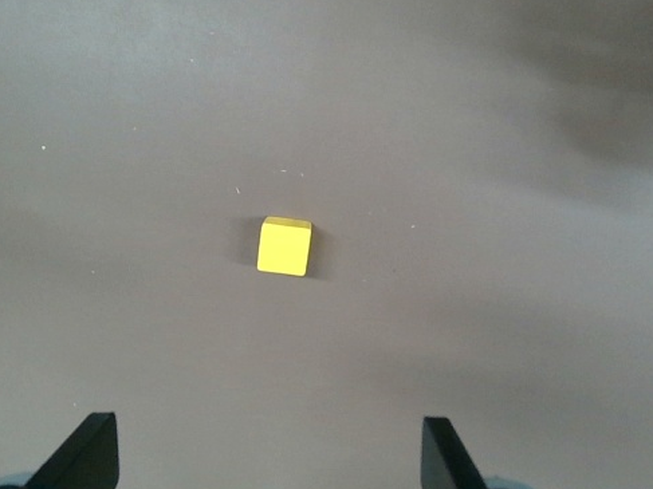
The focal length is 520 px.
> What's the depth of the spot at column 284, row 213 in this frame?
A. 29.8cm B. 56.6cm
B.
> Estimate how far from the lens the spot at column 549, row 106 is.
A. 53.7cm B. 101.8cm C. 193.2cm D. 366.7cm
A.
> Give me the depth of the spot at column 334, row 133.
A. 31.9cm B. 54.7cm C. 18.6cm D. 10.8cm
B.
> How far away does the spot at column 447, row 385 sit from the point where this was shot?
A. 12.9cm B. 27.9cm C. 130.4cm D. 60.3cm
D.
